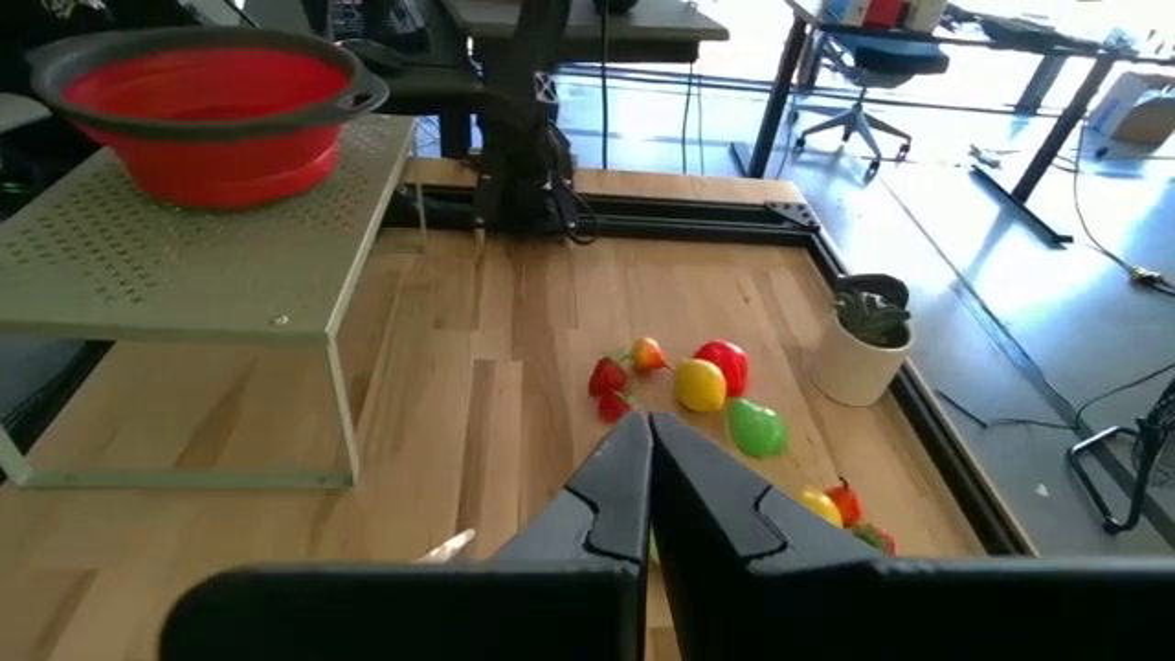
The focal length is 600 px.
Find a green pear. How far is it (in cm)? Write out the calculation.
Location: (757, 428)
Edges: (727, 427), (784, 427)
Size in pixels = 784 - 727 = 57 px
Actual size: about 4.8 cm
Distance = focal length * actual size / size in pixels = 600 * 4.8 / 57 = 50.5 cm
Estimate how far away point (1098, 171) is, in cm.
328.5
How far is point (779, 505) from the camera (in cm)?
6.9
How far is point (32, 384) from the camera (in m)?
0.48
